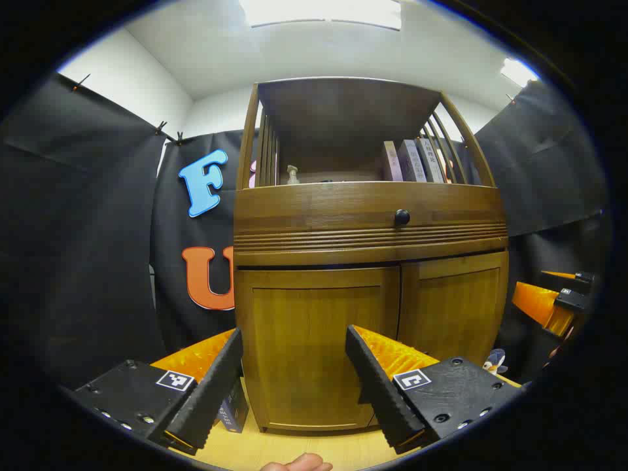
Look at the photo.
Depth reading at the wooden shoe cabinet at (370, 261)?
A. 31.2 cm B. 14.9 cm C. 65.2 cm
A
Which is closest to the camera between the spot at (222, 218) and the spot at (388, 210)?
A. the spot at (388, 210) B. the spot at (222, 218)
A
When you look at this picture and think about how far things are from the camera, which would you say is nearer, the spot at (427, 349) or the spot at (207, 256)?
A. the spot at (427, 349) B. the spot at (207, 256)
A
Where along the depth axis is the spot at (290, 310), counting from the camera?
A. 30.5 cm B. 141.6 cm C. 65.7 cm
A
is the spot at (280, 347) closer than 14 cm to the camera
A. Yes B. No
B
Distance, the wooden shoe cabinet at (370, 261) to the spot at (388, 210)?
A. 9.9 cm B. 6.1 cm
A
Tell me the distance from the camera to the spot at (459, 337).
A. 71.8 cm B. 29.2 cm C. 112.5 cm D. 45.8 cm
B
